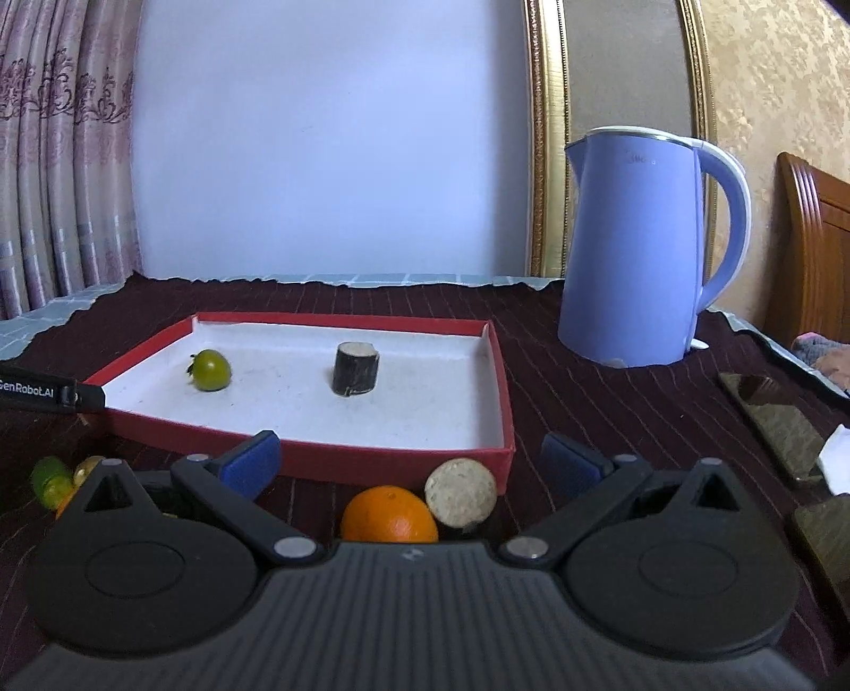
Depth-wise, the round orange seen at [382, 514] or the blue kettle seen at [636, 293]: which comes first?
the round orange

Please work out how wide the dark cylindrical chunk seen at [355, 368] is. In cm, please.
3.2 centimeters

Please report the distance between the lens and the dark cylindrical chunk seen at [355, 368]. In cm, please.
28.8 centimeters

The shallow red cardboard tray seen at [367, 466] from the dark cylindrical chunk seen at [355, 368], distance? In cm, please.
10.3 centimeters

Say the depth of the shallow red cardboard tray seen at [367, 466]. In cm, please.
19.7 centimeters

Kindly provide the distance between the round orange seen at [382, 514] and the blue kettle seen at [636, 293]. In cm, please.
29.9 centimeters

